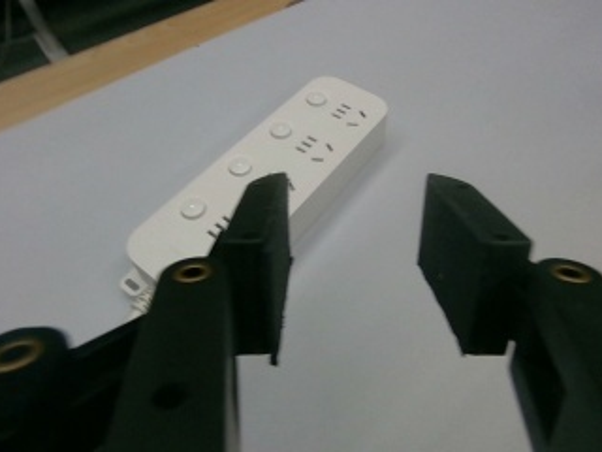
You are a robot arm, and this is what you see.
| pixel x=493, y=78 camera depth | 14.4 inches |
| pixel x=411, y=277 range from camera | 10.0 inches |
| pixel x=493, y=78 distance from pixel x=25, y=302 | 16.0 inches |
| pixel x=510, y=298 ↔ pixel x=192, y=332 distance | 2.3 inches |
